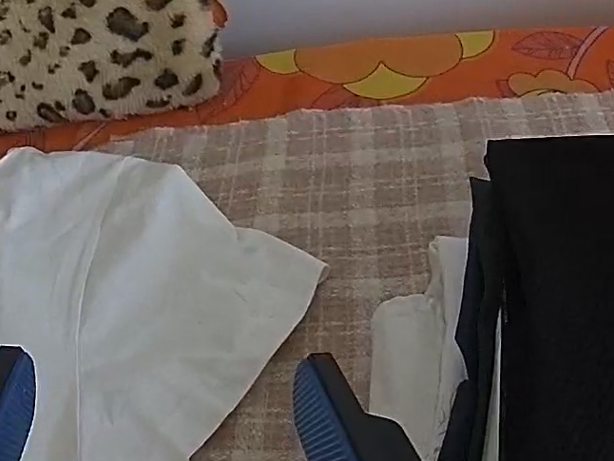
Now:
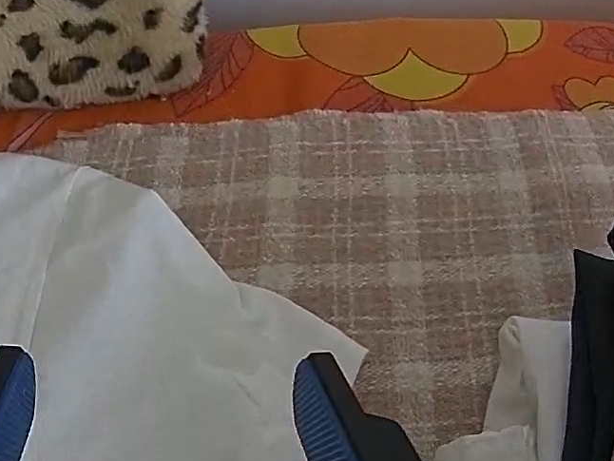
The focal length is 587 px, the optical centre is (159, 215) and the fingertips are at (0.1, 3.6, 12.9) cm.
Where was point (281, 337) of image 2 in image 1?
[267, 261]
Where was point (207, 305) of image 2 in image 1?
[213, 239]
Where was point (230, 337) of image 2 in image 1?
[229, 261]
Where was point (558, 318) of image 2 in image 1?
[467, 235]
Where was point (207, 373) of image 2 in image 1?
[211, 284]
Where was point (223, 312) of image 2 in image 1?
[224, 244]
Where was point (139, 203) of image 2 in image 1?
[167, 174]
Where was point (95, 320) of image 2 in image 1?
[134, 254]
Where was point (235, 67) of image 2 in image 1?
[245, 83]
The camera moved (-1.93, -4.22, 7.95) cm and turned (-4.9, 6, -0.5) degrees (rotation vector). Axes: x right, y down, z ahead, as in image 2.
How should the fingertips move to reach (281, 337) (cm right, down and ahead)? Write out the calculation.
Match in image 1: (267, 261)
Lens distortion: small
With the camera's turn undone = (267, 261) rotated by (4.9, -6, 0.5) degrees = (204, 211)
Parallax in y = 211 - 337 = -126 px
Pixels from centre = 211 - 215 = -4 px
Depth = (focal length * move down - pixels from centre * move ahead) / parallax = (587 * (-4.22) - (-4) * 7.95) / (-126) = (-2477.14 - (-31.8)) / (-126) = -2445.34 / (-126) = 19.4 cm
Right of the camera ≈ 4.2 cm
Down from the camera ≈ 4.2 cm
From the fingertips = (right, down, depth) - fingertips = (4.2, 4.2, 19.4) - (0.1, 3.6, 12.9) = (4.1, 0.6, 6.5) cm
Would closing now pinch that exact spot? no
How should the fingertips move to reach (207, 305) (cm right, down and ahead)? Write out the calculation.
Match in image 1: (213, 239)
Lens distortion: small
With the camera's turn undone = (213, 239) rotated by (4.9, -6, 0.5) degrees = (151, 189)
Parallax in y = 189 - 305 = -116 px
Pixels from centre = 189 - 215 = -26 px
Depth = (focal length * move down - pixels from centre * move ahead) / parallax = (587 * (-4.22) - (-26) * 7.95) / (-116) = (-2477.14 - (-206.7)) / (-116) = -2270.44 / (-116) = 19.6 cm
Right of the camera = (x - centre x) * depth / focal length = (207 - 159) * 19.6 / 587 = 1.6 cm
Down from the camera = (y - centre y) * depth / focal length = (305 - 215) * 19.6 / 587 = 3.0 cm
From the fingertips = (right, down, depth) - fingertips = (1.6, 3.0, 19.6) - (0.1, 3.6, 12.9) = (1.5, -0.6, 6.7) cm
Would closing now pinch that exact spot? no
